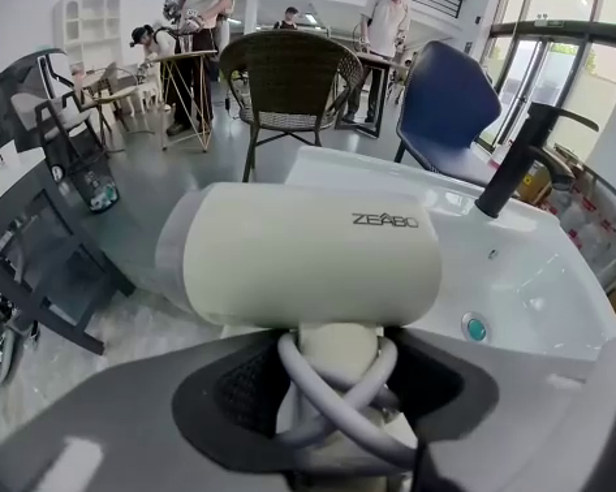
**Give the pixel coordinates of the hair dryer. Answer 'can't see it' if you can't see it.**
(308, 258)

